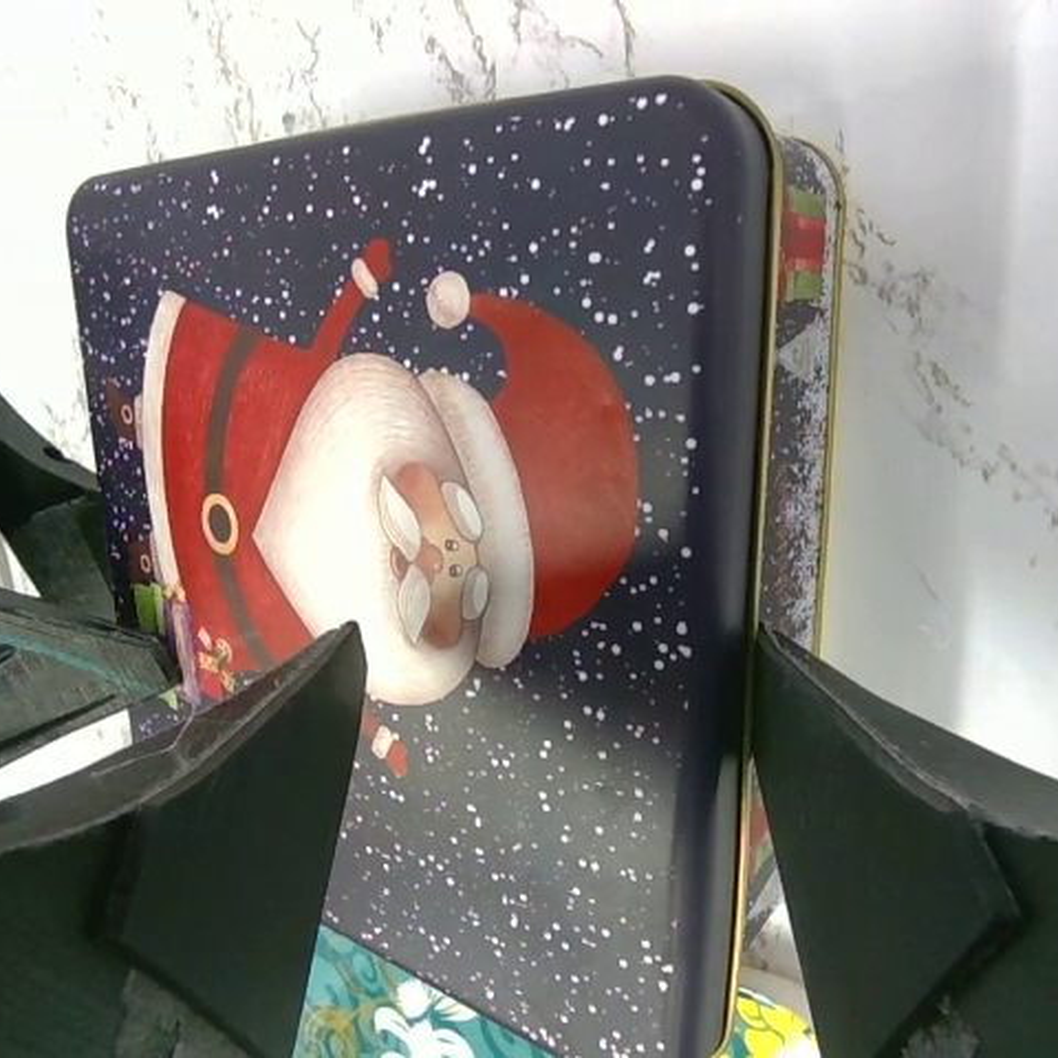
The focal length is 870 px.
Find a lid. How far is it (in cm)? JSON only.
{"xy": [479, 441], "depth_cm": 14.1}
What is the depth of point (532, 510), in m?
0.138
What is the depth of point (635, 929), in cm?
14.4
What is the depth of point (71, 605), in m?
0.276
